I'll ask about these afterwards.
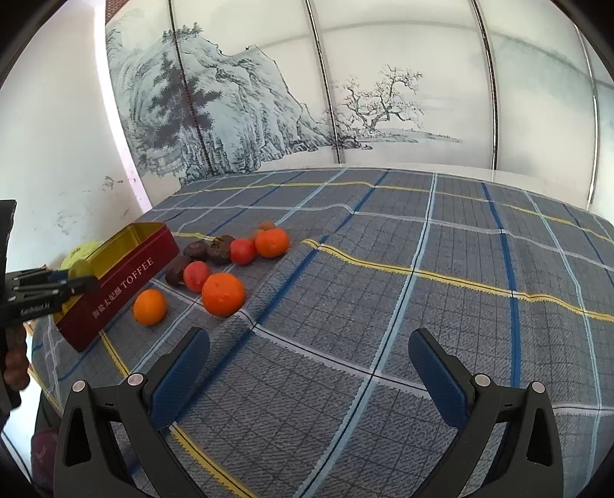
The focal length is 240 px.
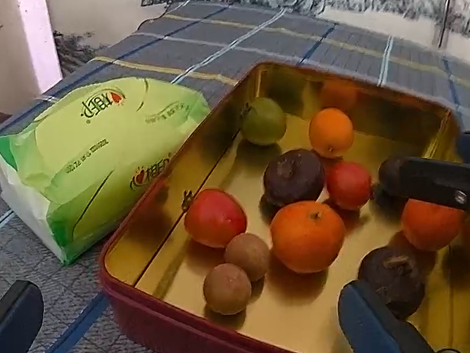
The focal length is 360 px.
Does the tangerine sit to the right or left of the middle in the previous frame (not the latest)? Left
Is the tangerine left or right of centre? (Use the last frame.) Right
